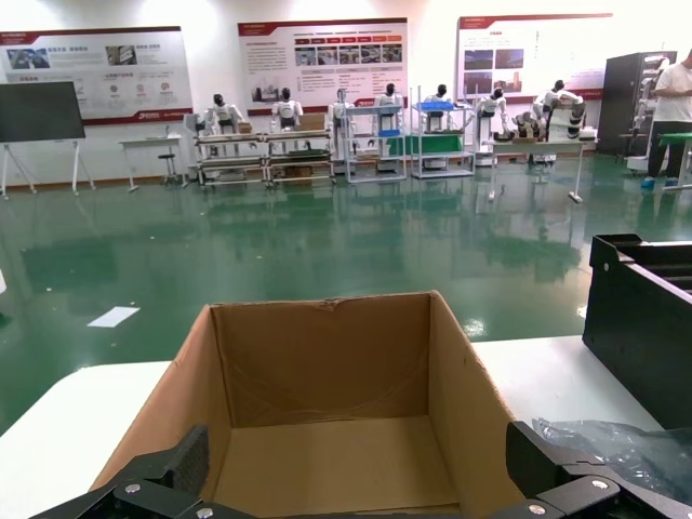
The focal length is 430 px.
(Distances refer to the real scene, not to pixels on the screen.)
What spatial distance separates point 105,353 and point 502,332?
7.049 feet

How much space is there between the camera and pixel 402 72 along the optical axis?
6.70 metres

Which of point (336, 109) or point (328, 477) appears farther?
point (336, 109)

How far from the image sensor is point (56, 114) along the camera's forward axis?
579.6 centimetres

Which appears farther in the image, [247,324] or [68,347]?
[68,347]

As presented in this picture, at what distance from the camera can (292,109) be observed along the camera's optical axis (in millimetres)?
6477

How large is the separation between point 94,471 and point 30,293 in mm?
3340

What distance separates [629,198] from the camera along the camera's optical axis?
4643mm

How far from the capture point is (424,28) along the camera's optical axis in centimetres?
651.7

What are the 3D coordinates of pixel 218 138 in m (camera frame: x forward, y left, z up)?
(6.109, 1.791, 1.710)

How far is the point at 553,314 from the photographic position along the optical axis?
2396 mm

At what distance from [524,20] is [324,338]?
297.96 inches

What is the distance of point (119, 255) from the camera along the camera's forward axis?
3.75m

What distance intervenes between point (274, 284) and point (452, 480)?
2.67 meters

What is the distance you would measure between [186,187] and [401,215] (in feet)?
12.22

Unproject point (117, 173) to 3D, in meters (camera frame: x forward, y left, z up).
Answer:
(6.539, 3.503, 1.302)

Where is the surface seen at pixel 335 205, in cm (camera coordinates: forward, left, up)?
(503.7, 8.7, 60.9)

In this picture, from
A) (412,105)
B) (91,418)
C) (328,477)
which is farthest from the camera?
(412,105)

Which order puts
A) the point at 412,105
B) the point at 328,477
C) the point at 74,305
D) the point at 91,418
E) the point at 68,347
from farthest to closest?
the point at 412,105 > the point at 74,305 > the point at 68,347 > the point at 91,418 > the point at 328,477

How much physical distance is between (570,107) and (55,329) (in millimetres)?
4660

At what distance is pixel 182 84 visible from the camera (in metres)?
6.33

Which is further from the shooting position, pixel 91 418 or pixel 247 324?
pixel 91 418

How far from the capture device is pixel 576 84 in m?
6.63
